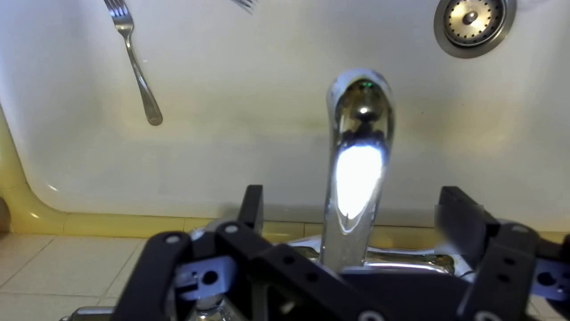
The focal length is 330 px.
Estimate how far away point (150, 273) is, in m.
0.092
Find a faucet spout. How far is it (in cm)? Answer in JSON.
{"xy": [359, 95], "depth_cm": 13.9}
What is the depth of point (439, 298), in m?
0.085
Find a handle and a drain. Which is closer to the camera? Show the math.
Handle: pixel (153, 114), depth: about 52.7 cm
Drain: pixel (472, 21), depth: about 46.8 cm
Compare the depths: 46.8 < 52.7
Answer: drain
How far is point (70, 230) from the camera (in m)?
0.412
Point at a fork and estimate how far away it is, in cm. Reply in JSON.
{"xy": [127, 27], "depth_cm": 47.1}
